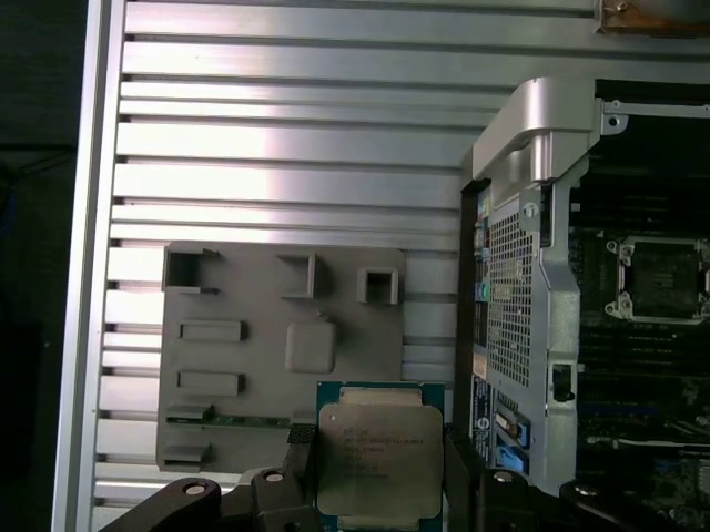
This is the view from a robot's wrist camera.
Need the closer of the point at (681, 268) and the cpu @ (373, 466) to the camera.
The cpu @ (373, 466).
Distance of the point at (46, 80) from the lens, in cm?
129.6 cm.
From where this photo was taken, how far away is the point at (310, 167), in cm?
41.4 cm.
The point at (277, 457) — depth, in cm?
39.3 cm.
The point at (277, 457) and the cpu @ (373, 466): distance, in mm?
274 mm.
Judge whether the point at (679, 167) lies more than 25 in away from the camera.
No.
